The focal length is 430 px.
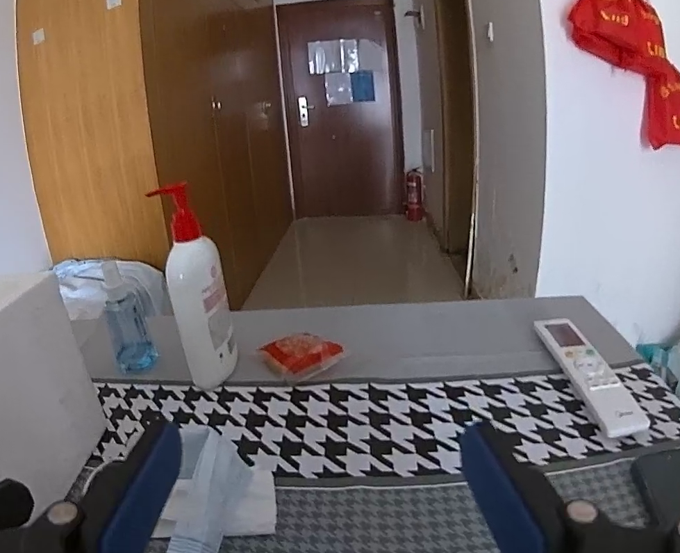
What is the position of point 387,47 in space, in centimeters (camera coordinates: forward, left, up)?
(334.3, -43.4, 201.1)

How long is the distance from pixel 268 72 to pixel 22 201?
2.285 m

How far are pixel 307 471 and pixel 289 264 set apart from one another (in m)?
2.594

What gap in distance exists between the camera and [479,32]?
1.614 metres

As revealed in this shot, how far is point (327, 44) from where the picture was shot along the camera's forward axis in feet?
11.035

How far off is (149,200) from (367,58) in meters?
2.757

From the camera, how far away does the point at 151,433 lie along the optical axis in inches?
3.79

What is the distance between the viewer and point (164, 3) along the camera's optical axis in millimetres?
1295

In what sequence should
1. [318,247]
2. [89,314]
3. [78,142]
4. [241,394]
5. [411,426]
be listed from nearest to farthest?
[411,426], [241,394], [89,314], [78,142], [318,247]

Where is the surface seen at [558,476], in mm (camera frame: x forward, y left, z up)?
(264, -166, -145)

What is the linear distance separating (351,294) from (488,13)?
63.63 inches

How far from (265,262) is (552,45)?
2.236 metres

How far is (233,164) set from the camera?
87.35 inches

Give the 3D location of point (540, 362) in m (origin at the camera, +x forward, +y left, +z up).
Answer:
(0.404, -0.211, -0.085)

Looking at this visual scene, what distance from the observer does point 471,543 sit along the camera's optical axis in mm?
224

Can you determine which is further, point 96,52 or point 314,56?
point 314,56

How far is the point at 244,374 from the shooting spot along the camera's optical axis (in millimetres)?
421

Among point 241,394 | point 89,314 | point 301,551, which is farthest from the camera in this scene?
point 89,314

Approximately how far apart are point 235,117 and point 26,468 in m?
2.324

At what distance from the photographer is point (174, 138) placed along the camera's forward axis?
1.479 m

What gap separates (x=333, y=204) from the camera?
3899 mm

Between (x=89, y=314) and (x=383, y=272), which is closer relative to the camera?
(x=89, y=314)

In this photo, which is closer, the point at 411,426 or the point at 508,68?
the point at 411,426
